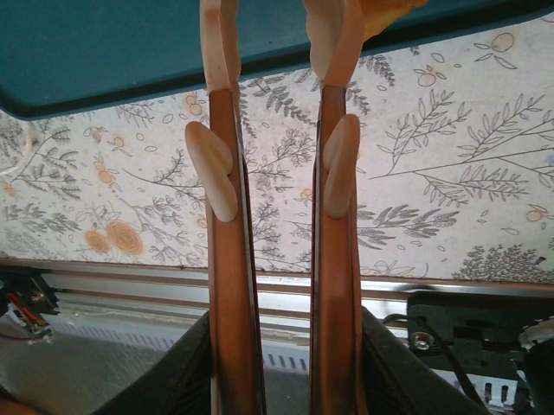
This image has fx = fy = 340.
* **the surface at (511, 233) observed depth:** 8 in
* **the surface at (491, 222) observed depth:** 8 in
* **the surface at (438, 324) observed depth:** 10 in
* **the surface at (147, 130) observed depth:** 9 in
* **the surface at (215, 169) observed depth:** 3 in
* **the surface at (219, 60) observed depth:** 4 in
